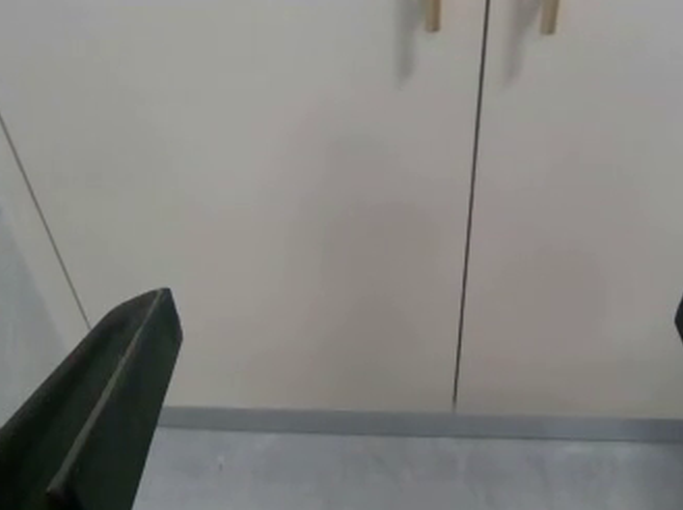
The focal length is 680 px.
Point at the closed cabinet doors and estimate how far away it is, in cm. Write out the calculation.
Location: (239, 164)
Edge pixels: (30, 183), (468, 183)
Span in the image = 468 - 30 = 438 px
True span ≈ 38.3 cm
Depth = focal length × true span / span in the image = 680 × 38.3 / 438 = 59.5 cm
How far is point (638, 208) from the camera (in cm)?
58.3
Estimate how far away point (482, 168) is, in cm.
56.5
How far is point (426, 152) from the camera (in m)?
0.56
